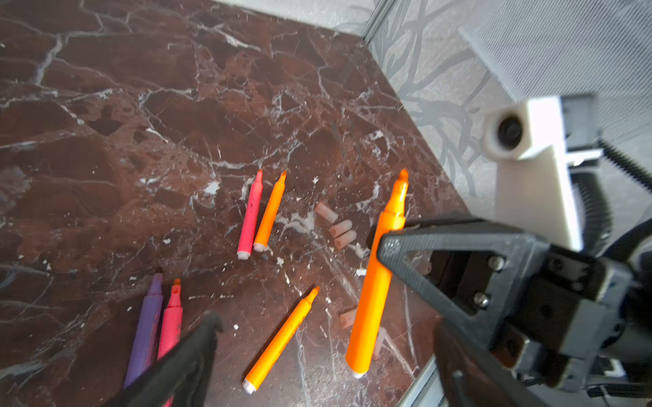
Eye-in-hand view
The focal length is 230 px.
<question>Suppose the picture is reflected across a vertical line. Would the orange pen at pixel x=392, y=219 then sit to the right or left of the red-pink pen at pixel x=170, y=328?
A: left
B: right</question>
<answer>A</answer>
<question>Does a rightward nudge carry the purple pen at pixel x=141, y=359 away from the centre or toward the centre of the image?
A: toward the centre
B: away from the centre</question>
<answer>A</answer>
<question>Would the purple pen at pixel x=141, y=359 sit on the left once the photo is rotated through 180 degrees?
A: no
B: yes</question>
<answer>A</answer>
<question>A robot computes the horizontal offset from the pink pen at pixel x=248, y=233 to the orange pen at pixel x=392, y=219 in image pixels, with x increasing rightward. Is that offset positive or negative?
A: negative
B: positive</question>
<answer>B</answer>
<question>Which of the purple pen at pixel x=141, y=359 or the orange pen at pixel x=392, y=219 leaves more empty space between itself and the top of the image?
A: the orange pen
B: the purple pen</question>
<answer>B</answer>
